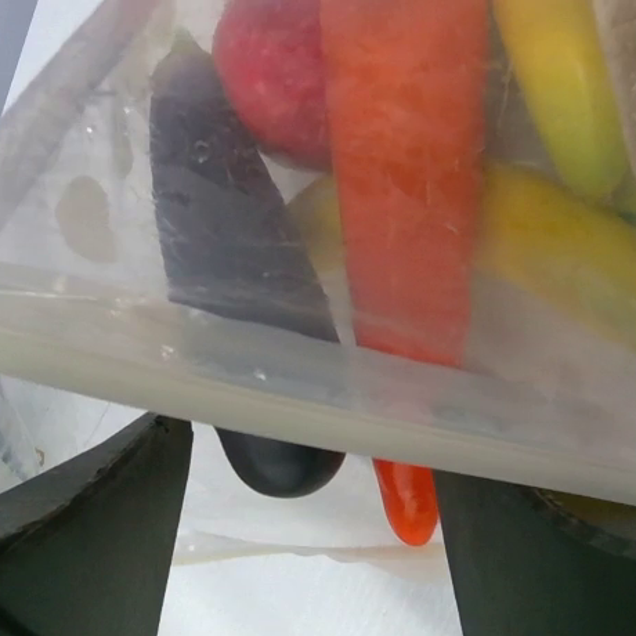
| the banana @ [568, 86] lateral displacement | Right: 6.8 cm |
| depth reading for the banana @ [568, 86] | 15.1 cm |
